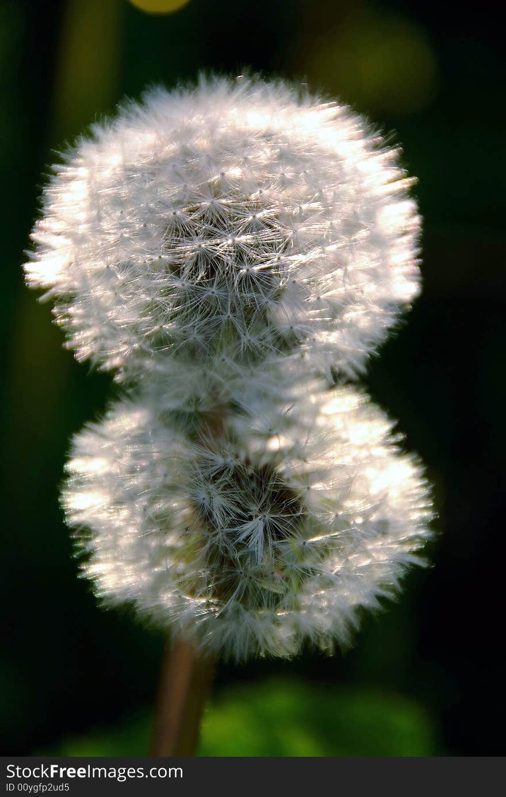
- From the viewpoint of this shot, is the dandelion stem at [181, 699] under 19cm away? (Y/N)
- Y
